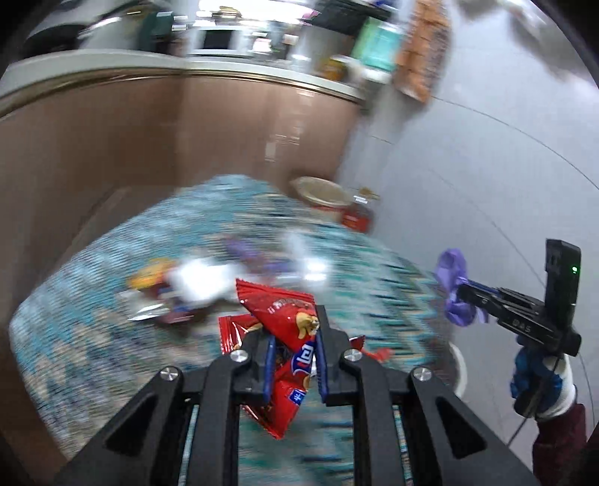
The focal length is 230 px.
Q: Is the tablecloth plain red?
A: No, it is patterned in teal, white and brown.
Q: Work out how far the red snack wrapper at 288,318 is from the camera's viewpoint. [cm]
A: 9.7 centimetres.
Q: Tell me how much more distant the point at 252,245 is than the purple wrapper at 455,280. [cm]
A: 14.6 centimetres.
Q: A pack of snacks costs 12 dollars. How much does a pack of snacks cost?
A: 12 dollars
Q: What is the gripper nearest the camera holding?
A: It is holding a crumpled red wrapper with some blue and white on it.
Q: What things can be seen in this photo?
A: There are wrappers, a table with a patterned cover, a jar, a round container, brown cabinets with a counter, a gloved hand and two black grippers.
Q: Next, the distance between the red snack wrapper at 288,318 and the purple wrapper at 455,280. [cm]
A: 22.0 centimetres.
